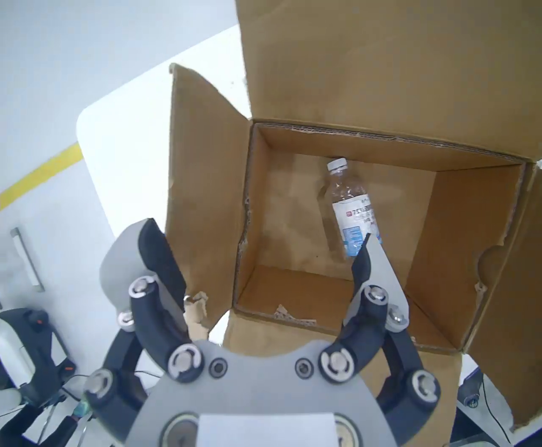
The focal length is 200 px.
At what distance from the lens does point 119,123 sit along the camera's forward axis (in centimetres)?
41.3

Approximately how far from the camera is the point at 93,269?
1234 mm

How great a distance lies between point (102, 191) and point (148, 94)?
23.9cm

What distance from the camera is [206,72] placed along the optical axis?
0.370m

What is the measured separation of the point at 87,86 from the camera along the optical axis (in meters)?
1.063

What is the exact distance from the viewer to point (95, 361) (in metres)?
1.349

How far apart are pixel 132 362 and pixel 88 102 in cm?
157.5

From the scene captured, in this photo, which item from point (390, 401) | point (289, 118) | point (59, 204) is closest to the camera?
point (390, 401)

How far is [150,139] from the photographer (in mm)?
411

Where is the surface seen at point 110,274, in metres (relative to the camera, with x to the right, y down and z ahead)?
(-0.065, 0.021, 0.083)

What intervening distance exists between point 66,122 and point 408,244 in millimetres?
1754

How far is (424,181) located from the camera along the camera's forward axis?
0.318 metres

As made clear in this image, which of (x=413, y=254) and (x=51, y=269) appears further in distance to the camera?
(x=51, y=269)

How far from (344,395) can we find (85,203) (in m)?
1.584

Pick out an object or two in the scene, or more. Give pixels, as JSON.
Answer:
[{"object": "box", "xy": [462, 254]}]

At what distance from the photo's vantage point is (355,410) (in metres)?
0.049

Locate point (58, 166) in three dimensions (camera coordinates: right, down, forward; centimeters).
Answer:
(-127.8, -37.0, 117.5)

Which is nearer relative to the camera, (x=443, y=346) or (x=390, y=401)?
(x=390, y=401)
